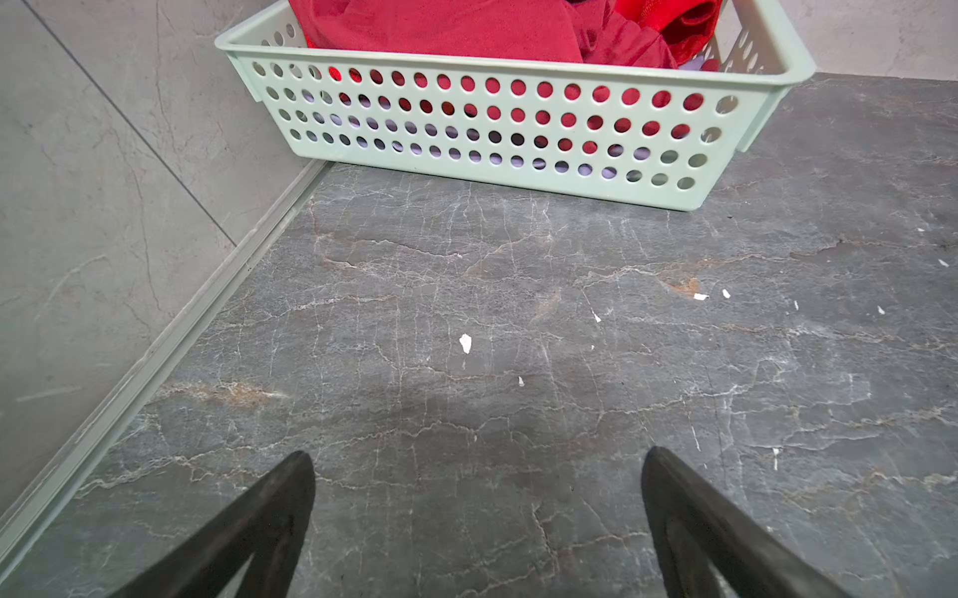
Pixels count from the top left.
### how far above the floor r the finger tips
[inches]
To bring its tips level with the floor, the hand must descend 2.1 inches.

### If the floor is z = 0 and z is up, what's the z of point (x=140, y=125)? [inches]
Relative to the floor, the height of point (x=140, y=125) is 2.4 inches.

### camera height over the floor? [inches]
The lens's height over the floor is 6.3 inches.

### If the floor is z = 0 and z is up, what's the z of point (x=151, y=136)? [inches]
Point (x=151, y=136) is 2.1 inches above the floor.

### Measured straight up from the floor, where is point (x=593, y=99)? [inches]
Relative to the floor, the height of point (x=593, y=99) is 2.7 inches.

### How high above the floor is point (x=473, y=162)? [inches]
Measured up from the floor, point (x=473, y=162) is at 0.9 inches.

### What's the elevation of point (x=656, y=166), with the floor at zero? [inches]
Measured up from the floor, point (x=656, y=166) is at 1.3 inches.

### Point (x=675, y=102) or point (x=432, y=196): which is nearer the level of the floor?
Of point (x=675, y=102) and point (x=432, y=196), point (x=432, y=196) is lower.

